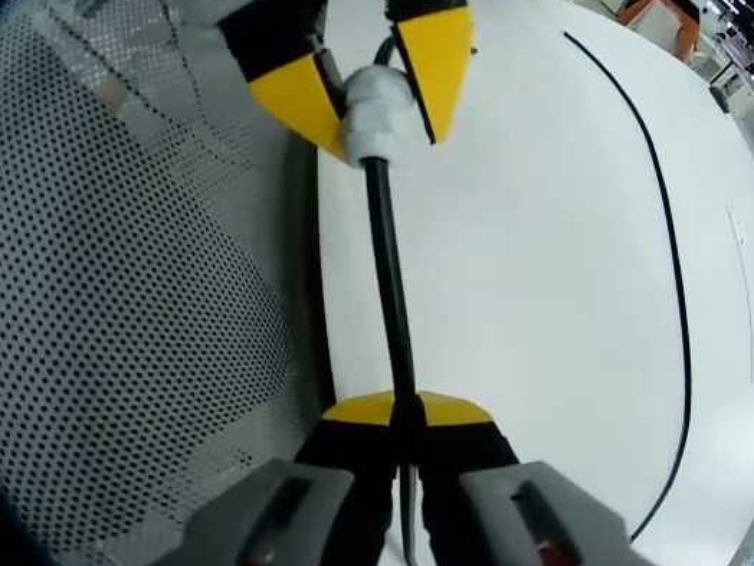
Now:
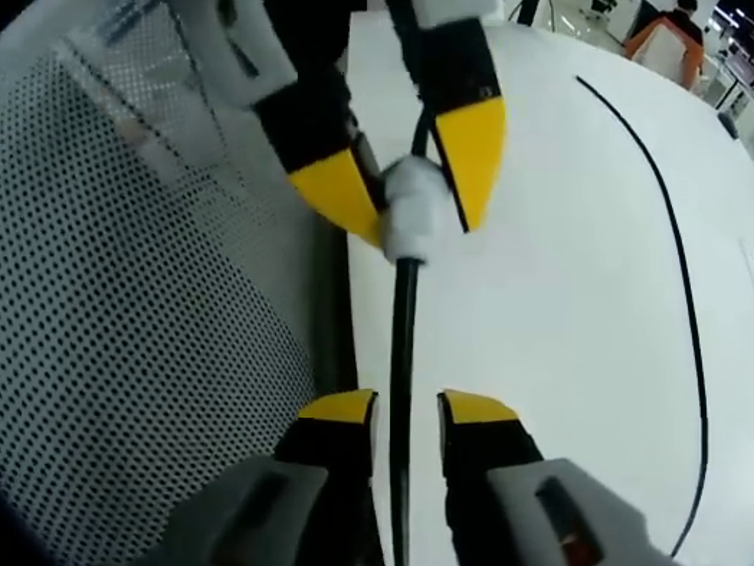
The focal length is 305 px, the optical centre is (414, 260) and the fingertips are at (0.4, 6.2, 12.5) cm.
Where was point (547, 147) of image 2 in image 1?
[531, 95]
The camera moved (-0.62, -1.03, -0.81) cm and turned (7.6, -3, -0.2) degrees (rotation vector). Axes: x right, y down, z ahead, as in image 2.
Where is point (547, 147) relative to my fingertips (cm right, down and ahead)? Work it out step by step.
Match in image 1: (531, 95)
Lens distortion: too large to triangulate
Estimated depth ≈ 25.8 cm
Right of the camera ≈ 12.8 cm
Down from the camera ≈ -10.8 cm
Offset = (right, down, depth) - fingertips = (12.8, -10.8, 25.8) - (0.4, 6.2, 12.5) = (12.4, -17.0, 13.3) cm
Between the fingers? no
